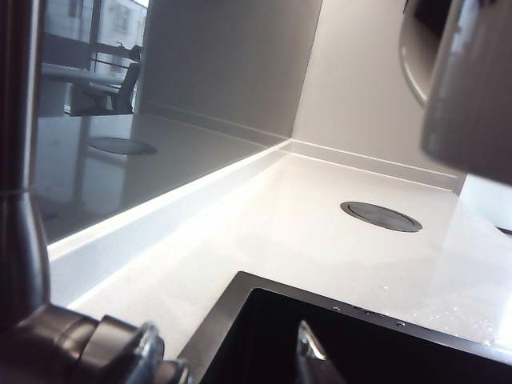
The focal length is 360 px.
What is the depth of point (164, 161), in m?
0.471
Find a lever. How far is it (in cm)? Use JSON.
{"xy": [88, 343], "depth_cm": 14.6}
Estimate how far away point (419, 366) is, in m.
0.355
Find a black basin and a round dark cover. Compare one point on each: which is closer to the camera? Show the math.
Black basin: pixel (375, 352), depth ≈ 36.4 cm
Round dark cover: pixel (381, 217), depth ≈ 76.5 cm
Depths: 36.4 < 76.5
Closer to the camera: black basin
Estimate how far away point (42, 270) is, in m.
0.158
